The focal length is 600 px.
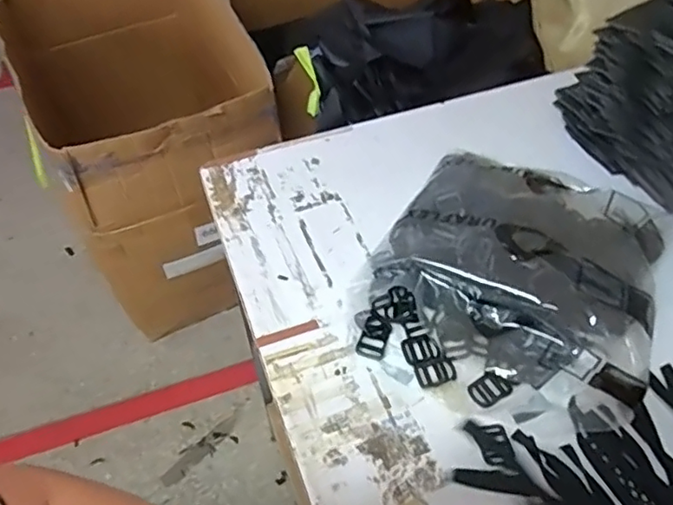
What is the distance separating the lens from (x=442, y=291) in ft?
1.902

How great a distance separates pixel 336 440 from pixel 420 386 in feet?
0.292

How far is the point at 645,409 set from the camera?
20.12 inches

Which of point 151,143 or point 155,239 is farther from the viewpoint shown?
point 155,239

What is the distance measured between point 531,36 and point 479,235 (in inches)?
25.15

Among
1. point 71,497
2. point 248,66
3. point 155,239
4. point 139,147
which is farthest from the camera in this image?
point 248,66

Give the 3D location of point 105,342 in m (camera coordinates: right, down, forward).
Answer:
(-0.542, 0.211, 1.398)

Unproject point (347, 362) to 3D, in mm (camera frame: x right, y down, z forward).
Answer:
(10, 103, 558)

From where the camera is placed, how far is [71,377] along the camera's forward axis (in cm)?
136.4

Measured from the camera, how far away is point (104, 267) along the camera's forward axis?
1.188 metres

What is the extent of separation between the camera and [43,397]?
4.404 ft

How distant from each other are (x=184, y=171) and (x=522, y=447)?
2.614 feet

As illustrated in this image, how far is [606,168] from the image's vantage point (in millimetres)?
703

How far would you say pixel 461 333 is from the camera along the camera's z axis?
0.560 m

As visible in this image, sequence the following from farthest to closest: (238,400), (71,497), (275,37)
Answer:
(275,37)
(238,400)
(71,497)

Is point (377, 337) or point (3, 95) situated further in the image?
point (3, 95)

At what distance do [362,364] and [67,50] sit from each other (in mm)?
1332

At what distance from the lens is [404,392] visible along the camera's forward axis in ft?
1.766

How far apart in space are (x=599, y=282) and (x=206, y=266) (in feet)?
2.921

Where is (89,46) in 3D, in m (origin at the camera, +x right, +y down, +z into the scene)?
(-0.630, -0.526, 1.518)

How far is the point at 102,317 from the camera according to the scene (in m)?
1.427

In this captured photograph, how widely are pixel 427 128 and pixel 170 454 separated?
87.8 centimetres

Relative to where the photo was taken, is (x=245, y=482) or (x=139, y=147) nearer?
(x=139, y=147)
